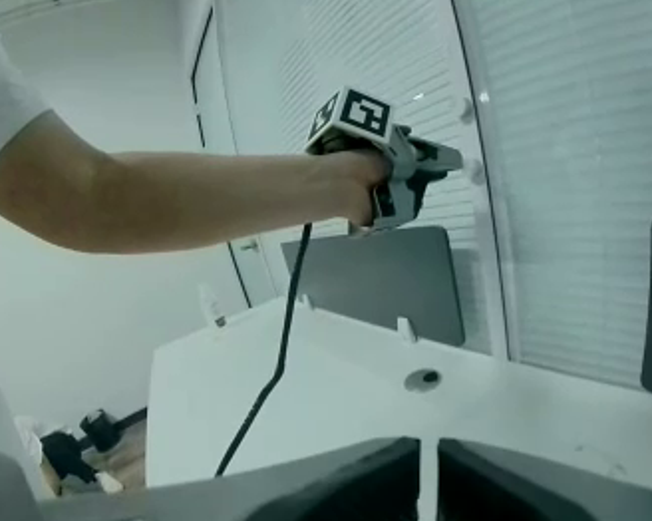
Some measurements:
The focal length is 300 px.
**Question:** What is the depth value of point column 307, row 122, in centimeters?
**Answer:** 79.7 centimeters

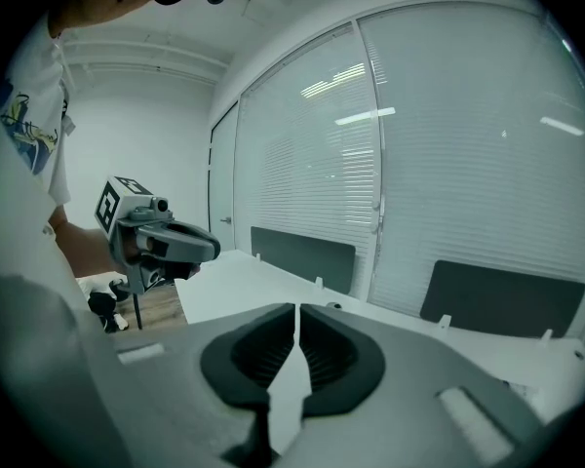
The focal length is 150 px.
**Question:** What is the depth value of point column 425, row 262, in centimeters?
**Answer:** 28.8 centimeters

